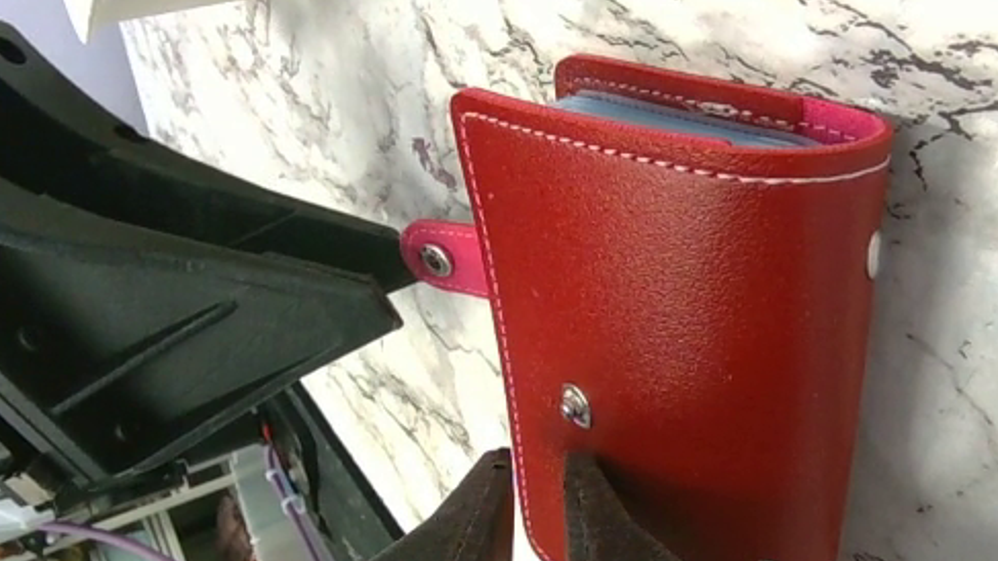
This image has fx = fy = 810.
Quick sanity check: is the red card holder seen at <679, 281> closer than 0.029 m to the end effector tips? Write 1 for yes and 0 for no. 0
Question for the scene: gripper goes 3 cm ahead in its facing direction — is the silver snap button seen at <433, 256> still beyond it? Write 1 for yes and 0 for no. 1
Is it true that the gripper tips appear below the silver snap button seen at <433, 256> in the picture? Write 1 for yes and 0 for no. 1
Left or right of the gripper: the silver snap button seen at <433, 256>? Left
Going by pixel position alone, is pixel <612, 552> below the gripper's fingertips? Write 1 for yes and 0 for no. 1
